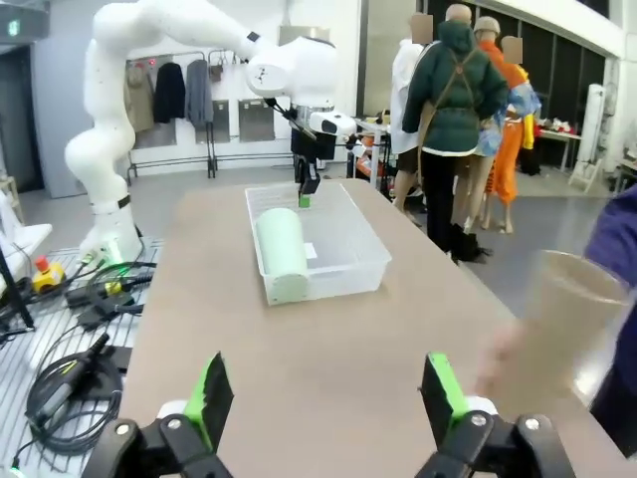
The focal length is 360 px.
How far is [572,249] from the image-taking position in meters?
2.526

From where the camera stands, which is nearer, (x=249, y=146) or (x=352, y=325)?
(x=352, y=325)

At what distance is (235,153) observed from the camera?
3.970m

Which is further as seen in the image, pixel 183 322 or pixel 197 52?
pixel 197 52

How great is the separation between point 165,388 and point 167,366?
4.0 cm

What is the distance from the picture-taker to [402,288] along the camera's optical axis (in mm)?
626

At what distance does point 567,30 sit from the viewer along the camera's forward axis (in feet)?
11.292

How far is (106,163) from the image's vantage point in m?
0.773

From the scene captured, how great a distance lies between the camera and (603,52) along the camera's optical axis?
3.650 metres

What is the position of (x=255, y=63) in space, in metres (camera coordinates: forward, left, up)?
(0.597, 0.120, 0.346)

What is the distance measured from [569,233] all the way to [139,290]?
338.2 centimetres

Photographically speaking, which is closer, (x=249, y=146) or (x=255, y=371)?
(x=255, y=371)

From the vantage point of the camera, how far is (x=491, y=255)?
242.6cm

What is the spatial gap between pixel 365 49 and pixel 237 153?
193.9 centimetres

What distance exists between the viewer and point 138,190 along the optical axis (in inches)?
136.69

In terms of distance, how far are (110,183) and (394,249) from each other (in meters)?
0.716

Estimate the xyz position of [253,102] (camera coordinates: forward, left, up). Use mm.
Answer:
(3727, 740, 1649)
